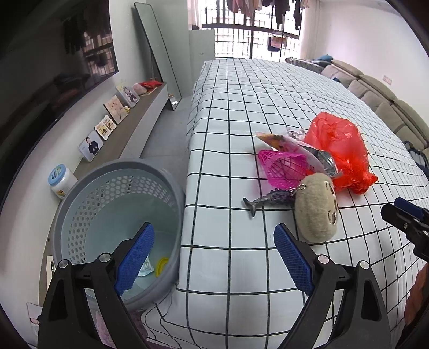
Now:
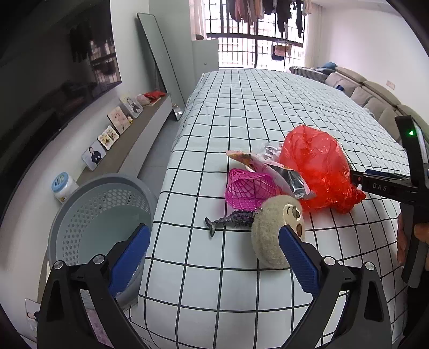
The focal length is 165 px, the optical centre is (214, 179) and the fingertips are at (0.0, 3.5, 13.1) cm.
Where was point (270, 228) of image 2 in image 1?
[317, 201]
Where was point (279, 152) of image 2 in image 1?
[302, 136]
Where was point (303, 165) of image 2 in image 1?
[330, 147]
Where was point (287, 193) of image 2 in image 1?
[321, 171]
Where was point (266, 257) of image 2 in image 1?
[313, 230]
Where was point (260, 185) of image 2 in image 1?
[289, 166]
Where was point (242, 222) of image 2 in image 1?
[280, 200]
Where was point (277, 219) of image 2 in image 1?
[322, 193]
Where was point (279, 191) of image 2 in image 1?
[310, 170]
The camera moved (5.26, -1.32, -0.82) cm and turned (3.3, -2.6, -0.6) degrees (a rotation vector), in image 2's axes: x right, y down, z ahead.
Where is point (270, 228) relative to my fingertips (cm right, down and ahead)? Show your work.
In image 1: (317, 201)
Lens distortion: too large to triangulate
Estimated depth: about 13.3 cm
Right of the camera: about 4.9 cm
Down from the camera: about 4.3 cm
Offset = (right, down, depth) - fingertips = (4.9, 4.3, 13.3) - (0.0, 3.5, 13.1) = (4.9, 0.8, 0.2) cm
Between the fingers? maybe
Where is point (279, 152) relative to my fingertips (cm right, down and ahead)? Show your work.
In image 1: (302, 136)
Lens distortion: too large to triangulate
Estimated depth: about 24.0 cm
Right of the camera: about 10.2 cm
Down from the camera: about -4.1 cm
Offset = (right, down, depth) - fingertips = (10.2, -4.1, 24.0) - (0.0, 3.5, 13.1) = (10.2, -7.6, 10.9) cm
Between the fingers? no
